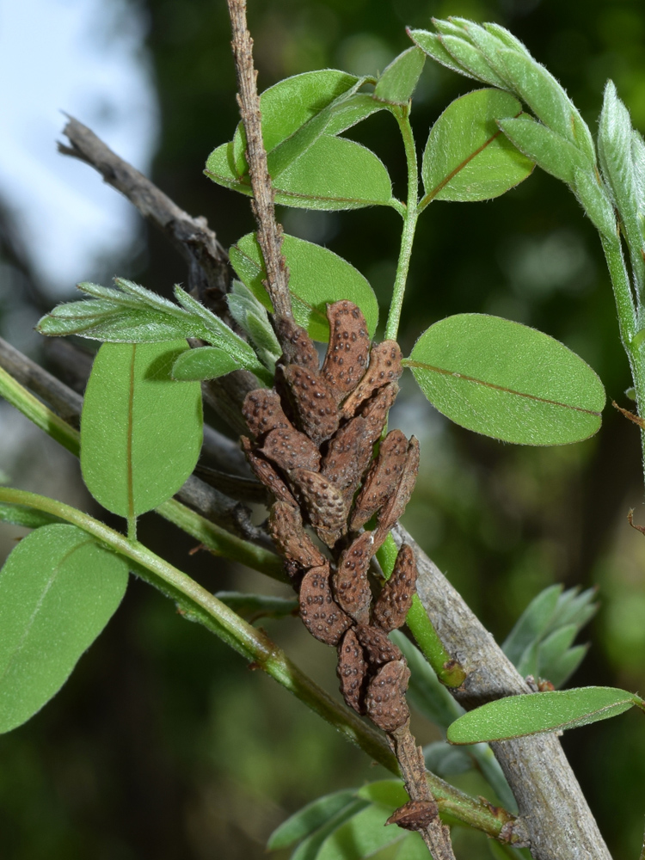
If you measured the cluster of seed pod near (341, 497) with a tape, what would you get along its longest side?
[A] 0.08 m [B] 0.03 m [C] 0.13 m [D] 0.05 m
B
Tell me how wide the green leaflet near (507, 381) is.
0.01 m
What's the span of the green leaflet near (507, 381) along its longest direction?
0.02 m
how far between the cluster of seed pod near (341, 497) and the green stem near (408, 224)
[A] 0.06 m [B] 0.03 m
B
